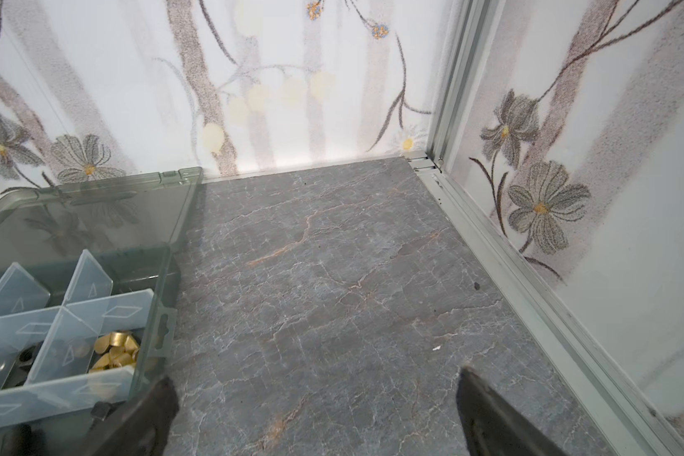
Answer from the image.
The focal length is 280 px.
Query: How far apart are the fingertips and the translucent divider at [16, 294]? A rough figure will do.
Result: Roughly 35 cm
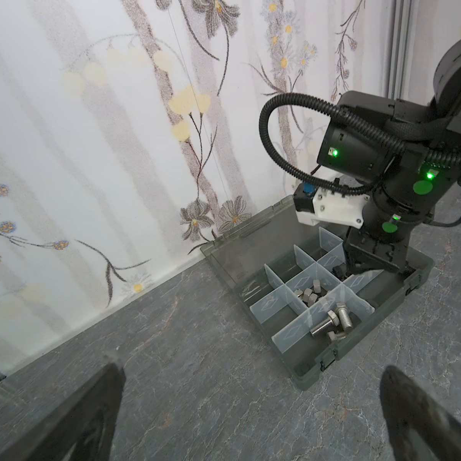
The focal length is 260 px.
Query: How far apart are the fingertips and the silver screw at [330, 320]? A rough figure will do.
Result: Roughly 36 cm
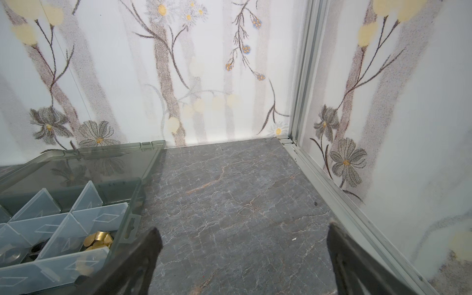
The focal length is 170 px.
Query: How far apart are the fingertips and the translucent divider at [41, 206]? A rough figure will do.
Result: Roughly 37 cm
